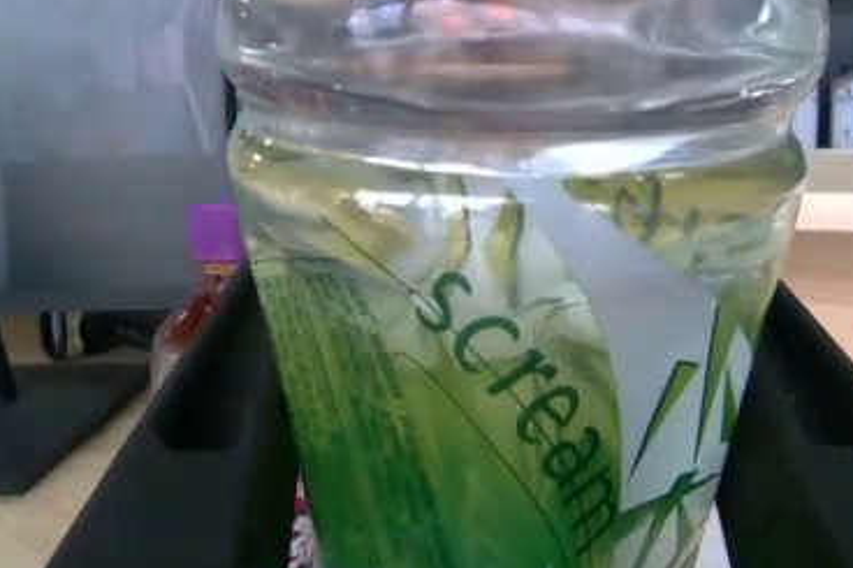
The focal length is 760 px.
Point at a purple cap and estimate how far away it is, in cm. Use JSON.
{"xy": [214, 230], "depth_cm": 23.0}
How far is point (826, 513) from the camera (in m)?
0.07
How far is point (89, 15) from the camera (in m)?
0.50
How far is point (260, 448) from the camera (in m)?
0.08
